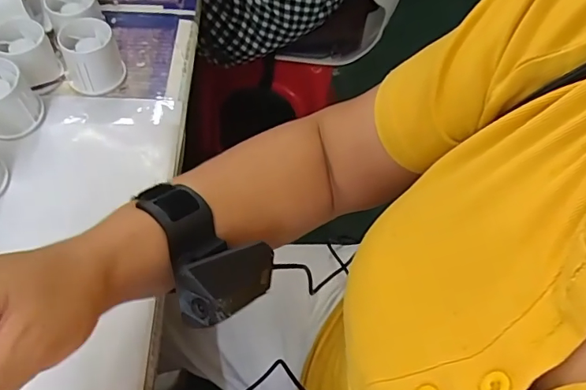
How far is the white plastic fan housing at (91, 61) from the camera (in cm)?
46.7
